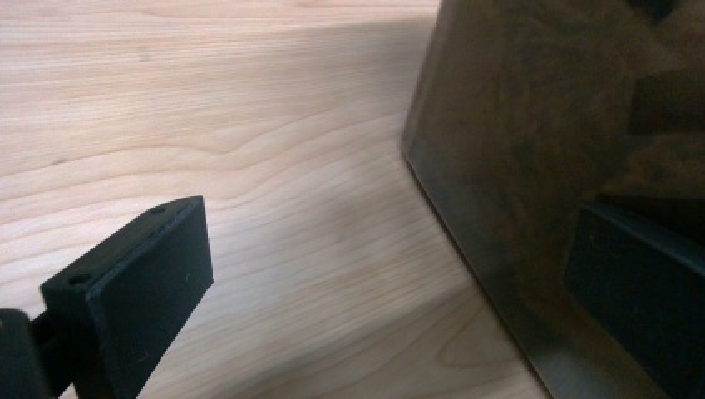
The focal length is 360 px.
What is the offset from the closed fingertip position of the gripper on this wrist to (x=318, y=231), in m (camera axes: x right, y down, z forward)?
(-0.024, 0.007, 0.041)

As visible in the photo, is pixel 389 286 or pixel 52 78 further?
pixel 52 78

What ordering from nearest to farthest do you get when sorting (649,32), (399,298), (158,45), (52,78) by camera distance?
(649,32)
(399,298)
(52,78)
(158,45)

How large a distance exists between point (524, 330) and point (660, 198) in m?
0.080

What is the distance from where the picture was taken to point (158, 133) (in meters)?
0.165

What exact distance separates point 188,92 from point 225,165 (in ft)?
0.161

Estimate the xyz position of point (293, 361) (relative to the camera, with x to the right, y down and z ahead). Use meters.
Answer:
(-0.020, 0.058, 0.127)

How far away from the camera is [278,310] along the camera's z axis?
135 millimetres

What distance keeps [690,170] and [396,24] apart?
0.211 m

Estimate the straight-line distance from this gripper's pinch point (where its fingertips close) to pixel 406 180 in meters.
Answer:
0.066

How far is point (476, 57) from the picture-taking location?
4.15 inches

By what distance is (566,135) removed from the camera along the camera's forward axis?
0.085 metres

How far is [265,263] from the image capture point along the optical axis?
143 millimetres

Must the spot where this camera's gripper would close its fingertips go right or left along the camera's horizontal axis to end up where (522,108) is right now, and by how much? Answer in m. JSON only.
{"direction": "right", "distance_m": 0.035}

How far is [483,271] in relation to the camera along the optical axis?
0.485 feet

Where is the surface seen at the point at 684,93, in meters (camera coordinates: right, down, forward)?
(0.059, -0.019, 0.064)

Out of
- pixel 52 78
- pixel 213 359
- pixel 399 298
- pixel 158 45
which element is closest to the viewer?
pixel 213 359

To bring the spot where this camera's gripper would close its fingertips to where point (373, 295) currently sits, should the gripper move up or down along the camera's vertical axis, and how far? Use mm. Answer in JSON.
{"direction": "down", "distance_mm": 32}

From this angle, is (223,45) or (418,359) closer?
(418,359)

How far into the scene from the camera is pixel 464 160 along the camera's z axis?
0.131 metres

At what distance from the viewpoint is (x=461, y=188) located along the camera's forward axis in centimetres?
14.4

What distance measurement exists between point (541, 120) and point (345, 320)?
0.095 meters

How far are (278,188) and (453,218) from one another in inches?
3.07

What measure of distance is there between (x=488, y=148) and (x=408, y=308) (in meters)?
0.069

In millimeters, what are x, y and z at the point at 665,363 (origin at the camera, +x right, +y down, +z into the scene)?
(58, 30, 65)

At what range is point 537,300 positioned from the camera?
0.109 meters

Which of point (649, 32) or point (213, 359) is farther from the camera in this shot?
point (213, 359)
